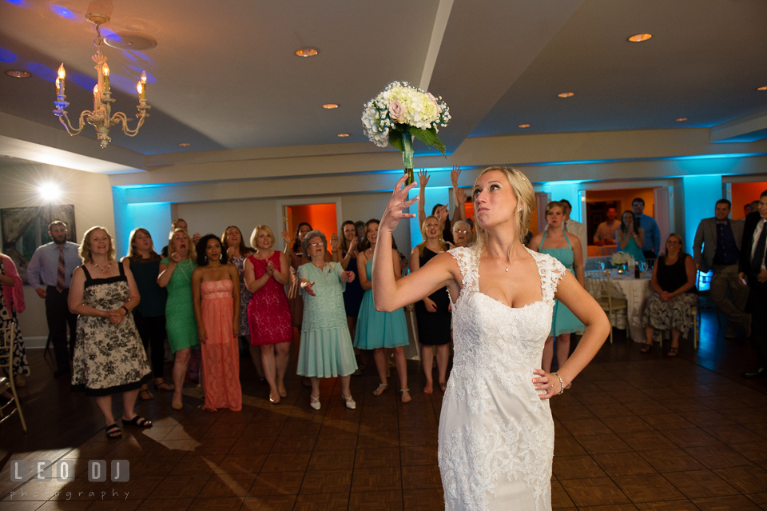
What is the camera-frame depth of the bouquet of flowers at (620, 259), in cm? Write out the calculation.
Edge pixels: (610, 260), (633, 257)
Real size across the view ≈ 34.3 cm
Size in pixels = √((633 - 610)² + (260 - 257)²) = 23 px
Focal length ≈ 500 px
Depth = focal length × real size / size in pixels = 500 × 34.3 / 23 = 745.7 cm
